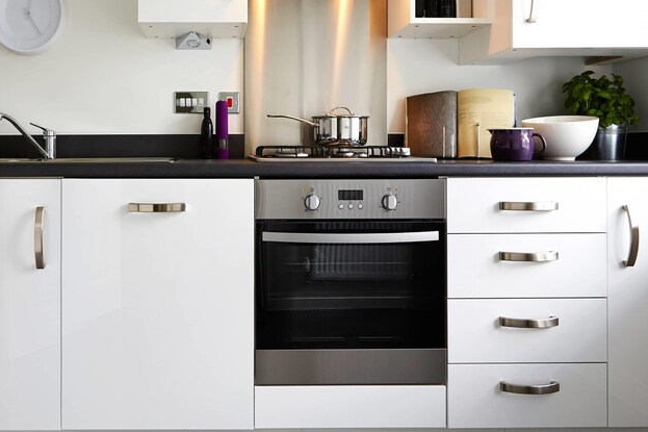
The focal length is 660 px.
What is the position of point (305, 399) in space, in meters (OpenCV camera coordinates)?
(-0.07, 0.57, 2.13)

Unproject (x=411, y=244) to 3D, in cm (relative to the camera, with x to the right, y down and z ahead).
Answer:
(26, 8, 216)

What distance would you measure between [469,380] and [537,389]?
0.20m

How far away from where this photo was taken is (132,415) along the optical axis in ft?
6.67

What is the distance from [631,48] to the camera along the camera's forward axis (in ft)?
8.27

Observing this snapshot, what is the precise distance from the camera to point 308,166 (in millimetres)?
2045

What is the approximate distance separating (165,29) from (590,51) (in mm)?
1602

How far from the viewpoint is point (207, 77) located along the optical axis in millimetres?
2648

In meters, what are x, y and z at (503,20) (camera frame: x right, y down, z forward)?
(0.64, -0.71, 2.47)

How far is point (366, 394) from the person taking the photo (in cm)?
216

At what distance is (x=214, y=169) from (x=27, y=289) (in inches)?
27.1

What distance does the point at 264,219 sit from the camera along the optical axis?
2.06 metres

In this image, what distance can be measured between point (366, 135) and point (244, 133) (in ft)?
1.62

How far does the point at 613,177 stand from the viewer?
7.31 feet

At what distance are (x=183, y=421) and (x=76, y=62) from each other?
4.82 feet

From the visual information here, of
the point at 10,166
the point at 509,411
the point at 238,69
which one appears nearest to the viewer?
the point at 10,166

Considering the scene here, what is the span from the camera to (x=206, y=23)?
2342 millimetres

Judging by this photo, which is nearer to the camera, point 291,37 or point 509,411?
point 509,411

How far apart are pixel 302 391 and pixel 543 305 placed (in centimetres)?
80

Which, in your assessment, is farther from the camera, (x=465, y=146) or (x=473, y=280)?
(x=465, y=146)

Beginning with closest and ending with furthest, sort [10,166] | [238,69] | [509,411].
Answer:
[10,166]
[509,411]
[238,69]

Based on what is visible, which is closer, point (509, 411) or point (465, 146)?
point (509, 411)

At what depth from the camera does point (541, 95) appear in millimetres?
2905
